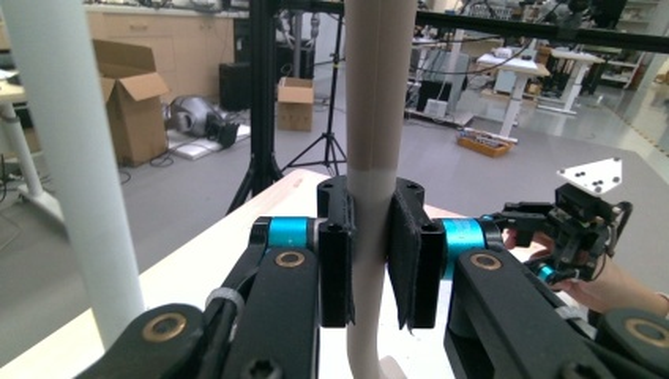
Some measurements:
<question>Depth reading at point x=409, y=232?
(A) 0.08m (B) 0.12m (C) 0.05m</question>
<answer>A</answer>
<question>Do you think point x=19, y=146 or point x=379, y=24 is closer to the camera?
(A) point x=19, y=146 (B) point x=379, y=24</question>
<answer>B</answer>
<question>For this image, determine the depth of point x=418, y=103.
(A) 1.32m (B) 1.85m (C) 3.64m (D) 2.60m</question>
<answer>C</answer>
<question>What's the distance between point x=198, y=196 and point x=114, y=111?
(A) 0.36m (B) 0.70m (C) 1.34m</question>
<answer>B</answer>
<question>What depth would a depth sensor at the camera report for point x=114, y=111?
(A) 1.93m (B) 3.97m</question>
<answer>A</answer>
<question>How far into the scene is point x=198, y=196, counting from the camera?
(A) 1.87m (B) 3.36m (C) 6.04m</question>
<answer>A</answer>
